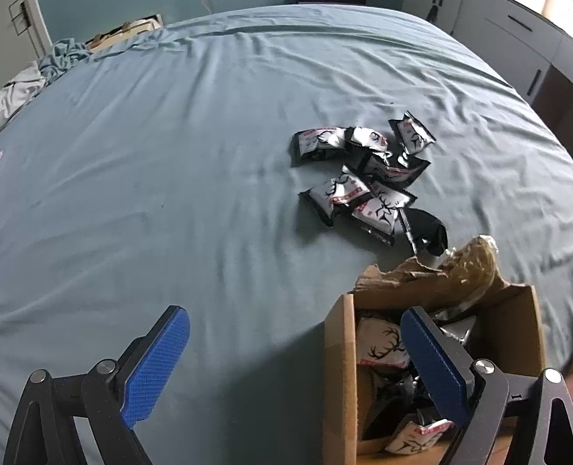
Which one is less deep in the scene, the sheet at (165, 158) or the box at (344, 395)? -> The box
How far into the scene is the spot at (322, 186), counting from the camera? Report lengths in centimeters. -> Around 27.5 cm
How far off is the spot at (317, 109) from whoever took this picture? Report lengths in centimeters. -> Around 37.0 cm
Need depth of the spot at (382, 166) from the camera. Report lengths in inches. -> Around 10.8 in
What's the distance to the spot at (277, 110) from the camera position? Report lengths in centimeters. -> Around 37.0 cm
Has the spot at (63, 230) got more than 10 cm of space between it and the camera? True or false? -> True
